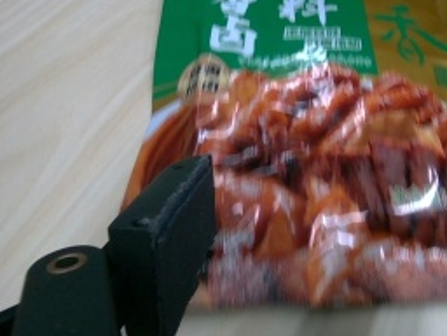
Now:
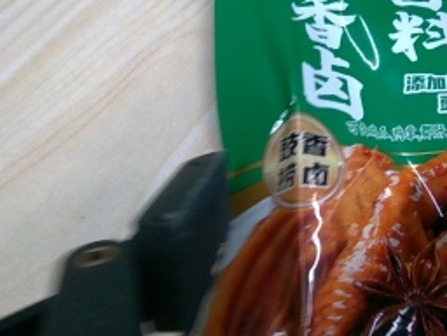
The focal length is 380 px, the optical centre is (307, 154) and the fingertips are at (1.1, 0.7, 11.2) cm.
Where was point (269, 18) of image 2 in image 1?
[197, 1]
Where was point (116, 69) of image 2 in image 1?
[98, 31]
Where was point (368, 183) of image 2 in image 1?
[245, 91]
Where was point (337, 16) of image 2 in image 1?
out of view
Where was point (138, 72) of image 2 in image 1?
[113, 33]
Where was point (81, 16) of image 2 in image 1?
[77, 0]
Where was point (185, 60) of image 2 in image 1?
[146, 26]
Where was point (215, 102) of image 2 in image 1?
[155, 51]
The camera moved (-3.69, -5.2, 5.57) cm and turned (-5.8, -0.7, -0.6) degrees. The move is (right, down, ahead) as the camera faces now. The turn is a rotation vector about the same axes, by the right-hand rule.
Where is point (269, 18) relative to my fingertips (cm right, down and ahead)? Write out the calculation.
Same point in image 1: (197, 1)
Lens distortion: small
Corrected for the turn = (197, 1) rotated by (5.8, 0.7, 0.6) degrees = (199, -46)
Disparity in x = 199 - 269 = -70 px
Pixels from centre = 199 - 307 = -108 px
Depth = (focal length × move right - pixels from centre × move ahead) / disparity = (380 × (-3.69) - (-108) × 5.57) / (-70) = (-1402.2 - (-601.56)) / (-70) = -800.64 / (-70) = 11.4 cm
Right of the camera = (x - centre x) × depth / focal length = (269 - 307) × 11.4 / 380 = -1.1 cm
Down from the camera = (y - centre y) × depth / focal length = (18 - 154) × 11.4 / 380 = -4.1 cm
Offset = (right, down, depth) - fingertips = (-1.1, -4.1, 11.4) - (1.1, 0.7, 11.2) = (-2.2, -4.8, 0.2) cm
Between the fingers? no
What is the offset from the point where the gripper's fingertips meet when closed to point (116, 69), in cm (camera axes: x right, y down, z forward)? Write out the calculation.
Same point in image 1: (98, 31)
Lens distortion: small
Corrected for the turn = (98, 31) rotated by (5.8, 0.7, 0.6) degrees = (97, -14)
Disparity in y = -14 - 69 = -83 px
Pixels from centre = -14 - 154 = -168 px
Depth = (focal length × move down - pixels from centre × move ahead) / disparity = (380 × (-5.2) - (-168) × 5.57) / (-83) = (-1976 - (-935.76)) / (-83) = -1040.24 / (-83) = 12.5 cm
Right of the camera = (x - centre x) × depth / focal length = (116 - 307) × 12.5 / 380 = -6.3 cm
Down from the camera = (y - centre y) × depth / focal length = (69 - 154) × 12.5 / 380 = -2.8 cm
Offset = (right, down, depth) - fingertips = (-6.3, -2.8, 12.5) - (1.1, 0.7, 11.2) = (-7.4, -3.5, 1.3) cm
Between the fingers? no
